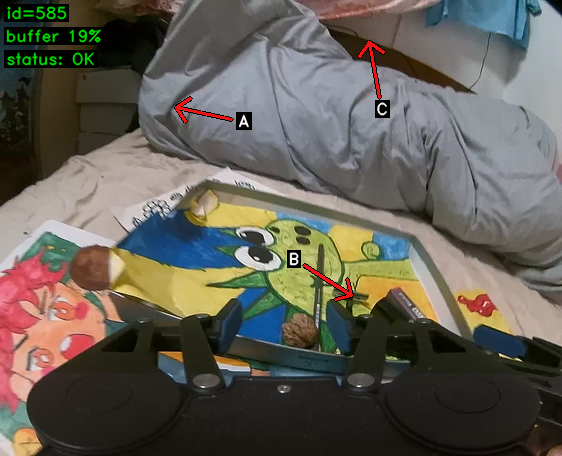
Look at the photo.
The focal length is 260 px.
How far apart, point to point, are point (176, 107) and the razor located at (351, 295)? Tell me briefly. My estimate is 52.0 centimeters.
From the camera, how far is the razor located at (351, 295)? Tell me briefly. It's about 27.8 centimeters away.
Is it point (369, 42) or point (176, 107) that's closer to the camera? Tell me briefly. Point (176, 107) is closest.
